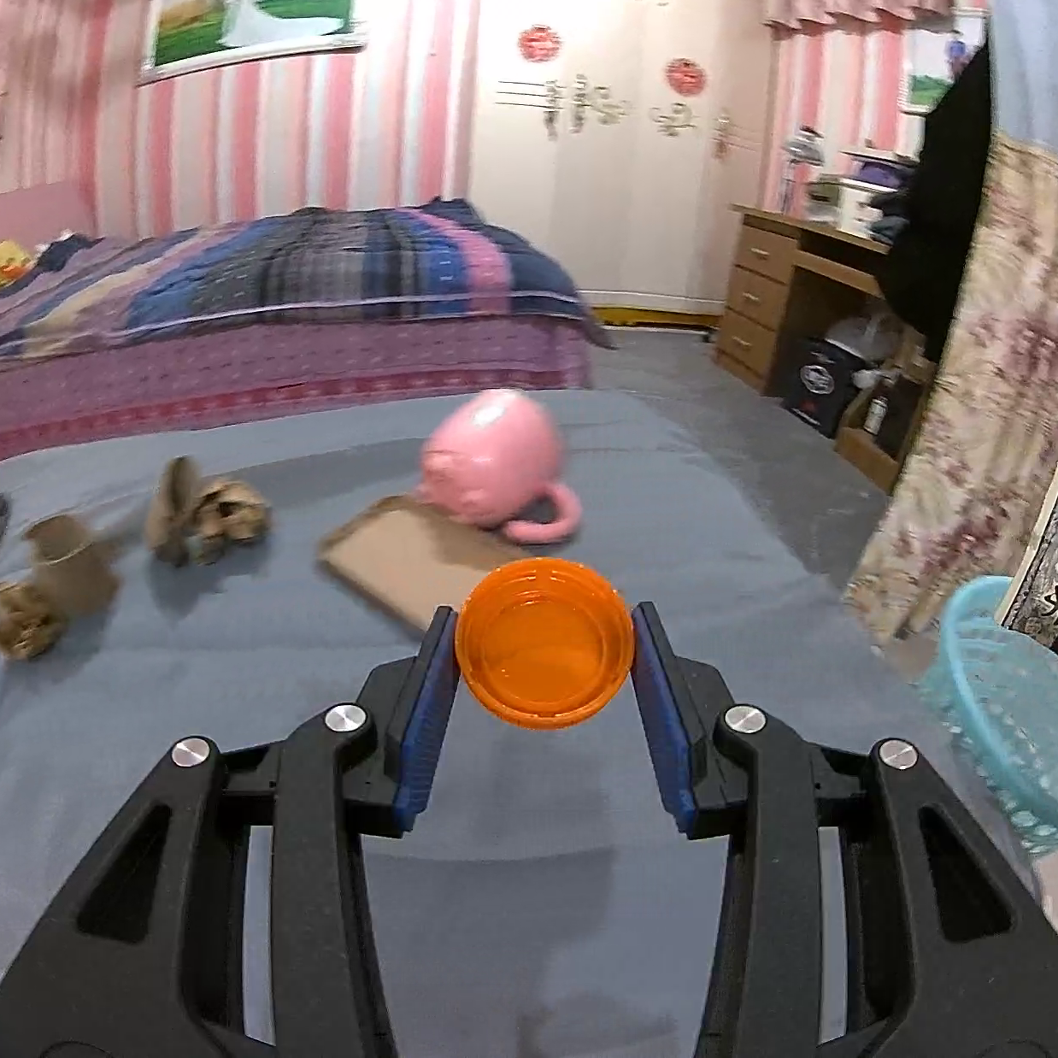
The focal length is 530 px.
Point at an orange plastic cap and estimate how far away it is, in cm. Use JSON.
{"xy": [545, 644], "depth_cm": 11.9}
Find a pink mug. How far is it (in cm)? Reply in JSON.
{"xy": [496, 469], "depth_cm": 30.9}
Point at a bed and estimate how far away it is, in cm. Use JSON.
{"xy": [227, 307], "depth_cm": 87.9}
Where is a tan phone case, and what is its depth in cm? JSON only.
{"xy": [415, 559], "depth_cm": 30.4}
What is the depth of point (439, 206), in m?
2.251
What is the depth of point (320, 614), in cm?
26.4
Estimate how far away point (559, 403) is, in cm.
47.7
